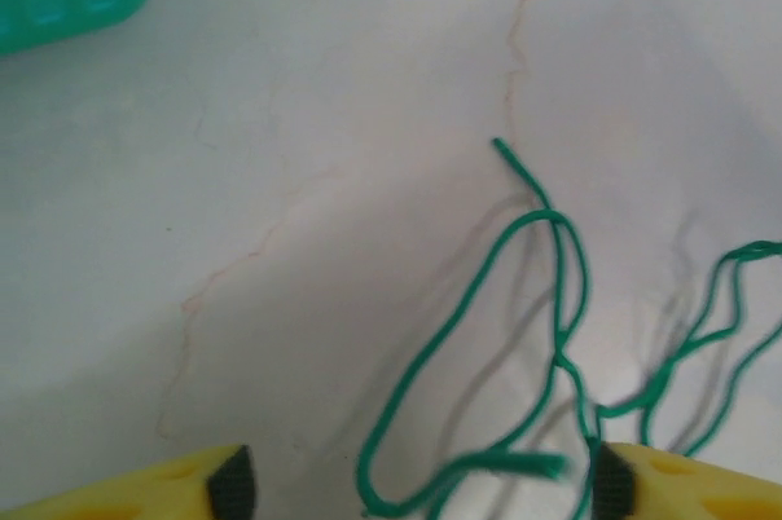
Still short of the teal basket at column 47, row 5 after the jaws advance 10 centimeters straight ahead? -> nope
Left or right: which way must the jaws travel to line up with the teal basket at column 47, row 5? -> left
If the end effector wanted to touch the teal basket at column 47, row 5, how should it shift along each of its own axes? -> 7.5 centimeters left / 7.8 centimeters up / 4.5 centimeters forward
